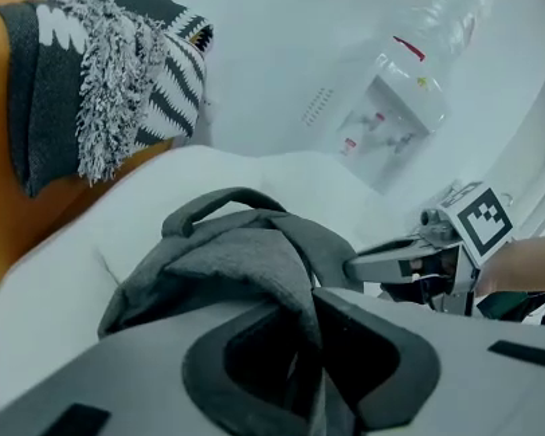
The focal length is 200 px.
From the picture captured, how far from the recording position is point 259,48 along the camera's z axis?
56.0 cm

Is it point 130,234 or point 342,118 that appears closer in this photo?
point 130,234

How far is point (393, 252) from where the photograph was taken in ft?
0.659

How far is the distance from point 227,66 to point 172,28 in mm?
222

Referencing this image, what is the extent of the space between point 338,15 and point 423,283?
835mm

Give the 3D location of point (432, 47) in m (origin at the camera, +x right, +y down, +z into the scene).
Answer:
(0.422, -0.457, 0.325)

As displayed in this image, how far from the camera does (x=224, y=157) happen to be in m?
0.306

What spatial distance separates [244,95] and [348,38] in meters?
0.439

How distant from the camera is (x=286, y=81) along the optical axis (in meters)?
0.630

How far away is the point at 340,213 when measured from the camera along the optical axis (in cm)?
41.2

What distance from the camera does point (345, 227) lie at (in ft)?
1.377

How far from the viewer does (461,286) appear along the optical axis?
147 mm

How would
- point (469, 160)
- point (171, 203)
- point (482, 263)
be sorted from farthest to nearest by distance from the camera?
point (469, 160) → point (171, 203) → point (482, 263)

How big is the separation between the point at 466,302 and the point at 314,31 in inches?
32.71

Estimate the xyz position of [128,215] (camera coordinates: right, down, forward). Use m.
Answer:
(-0.171, 0.001, 0.223)

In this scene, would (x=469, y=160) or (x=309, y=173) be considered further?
(x=469, y=160)

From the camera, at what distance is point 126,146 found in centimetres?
24.9

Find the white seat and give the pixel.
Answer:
[67,282]
